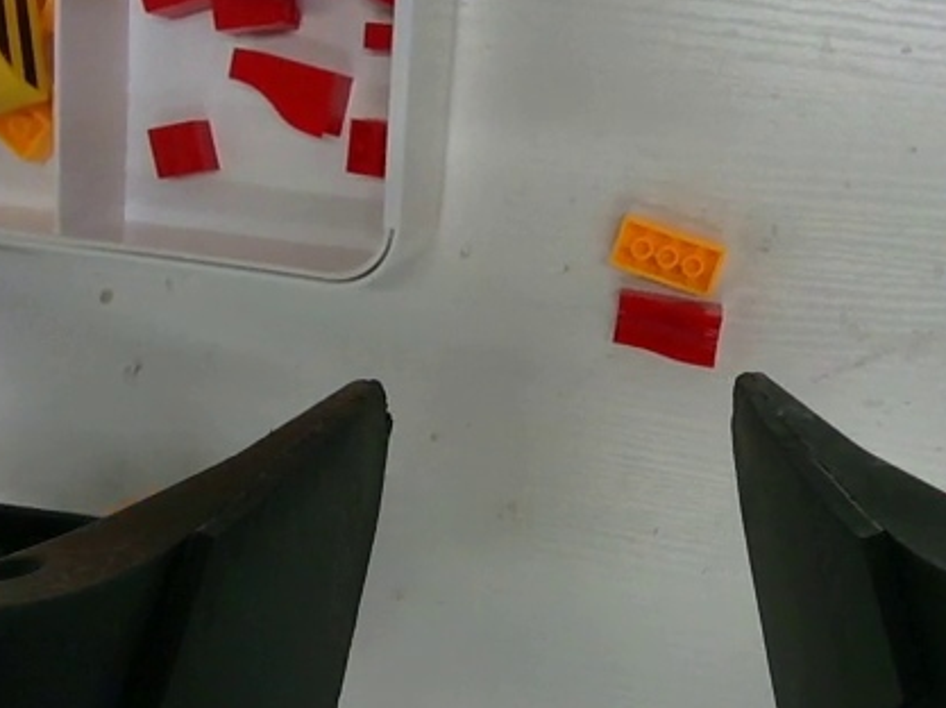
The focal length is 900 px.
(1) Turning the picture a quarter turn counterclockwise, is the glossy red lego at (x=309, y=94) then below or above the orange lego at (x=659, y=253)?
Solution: below
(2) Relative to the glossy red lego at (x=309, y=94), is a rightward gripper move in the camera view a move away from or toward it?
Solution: away from
